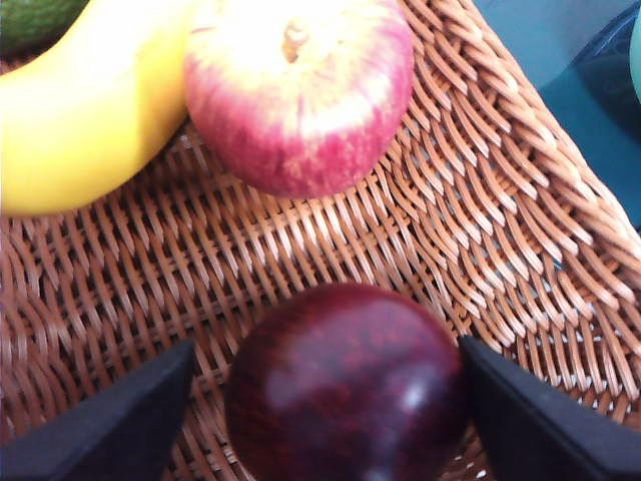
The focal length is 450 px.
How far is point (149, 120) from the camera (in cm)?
13.9
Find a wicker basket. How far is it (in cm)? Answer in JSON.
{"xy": [521, 230], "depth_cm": 14.7}
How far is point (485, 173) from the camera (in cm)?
15.0
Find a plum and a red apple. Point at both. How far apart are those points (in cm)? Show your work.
Plum: at (346, 392), depth ≈ 10.0 cm
Red apple: at (301, 90), depth ≈ 11.6 cm
Gap in the image plane ≈ 7.3 cm
Depth gap = 11.6 - 10.0 = 1.6 cm
Distance = sqrt(gap in the image plane^2 + depth gap^2) = sqrt(7.3^2 + 1.6^2) = 7.5 cm
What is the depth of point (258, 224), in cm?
17.2
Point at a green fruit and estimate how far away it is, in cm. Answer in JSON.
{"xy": [30, 15], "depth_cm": 14.7}
